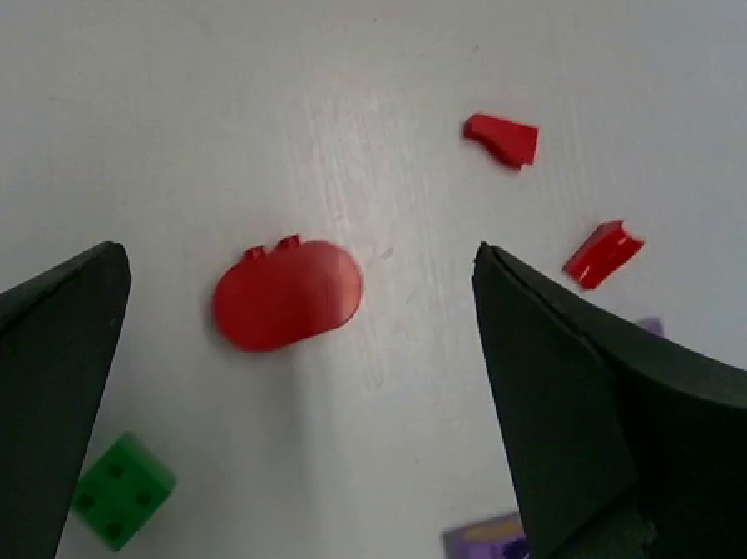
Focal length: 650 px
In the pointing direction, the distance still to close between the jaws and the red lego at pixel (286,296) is 5.4 centimeters.
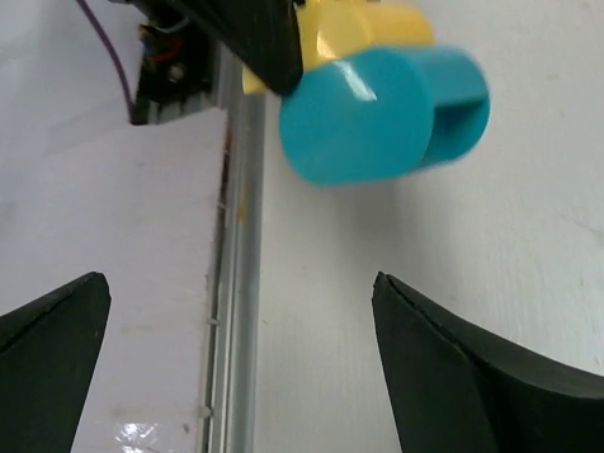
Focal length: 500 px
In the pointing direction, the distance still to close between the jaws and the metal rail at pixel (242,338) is 8.3 centimeters.
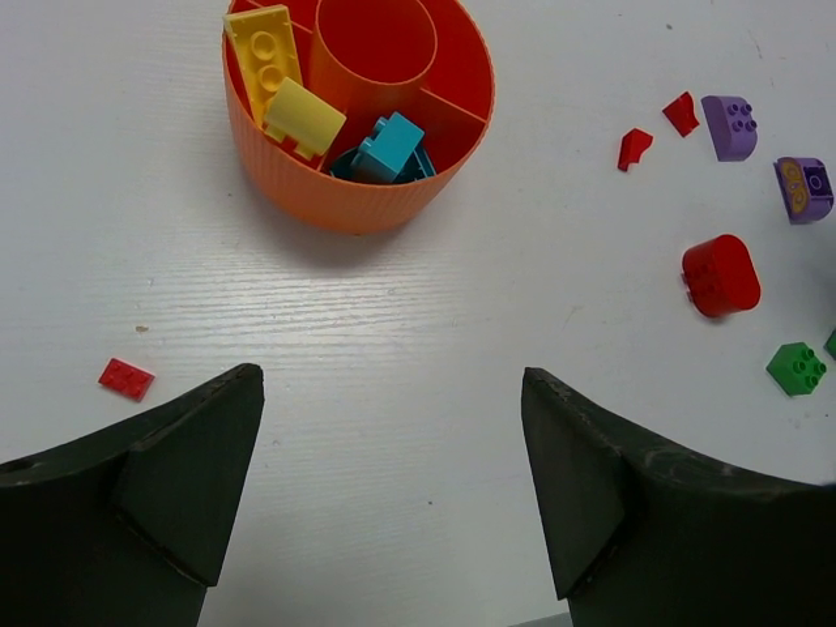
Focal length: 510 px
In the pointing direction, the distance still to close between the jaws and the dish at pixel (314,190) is 14.1 centimeters.
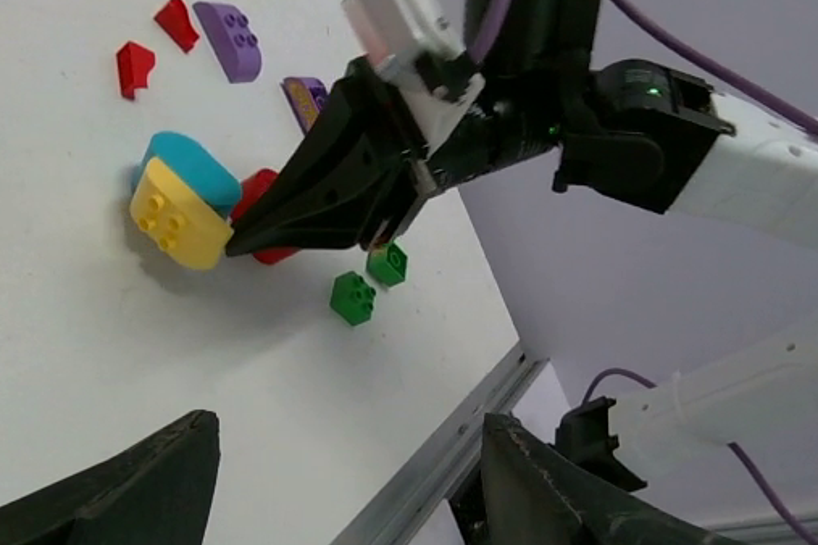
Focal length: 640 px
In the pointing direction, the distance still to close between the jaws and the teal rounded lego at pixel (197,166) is 23.6 centimeters.
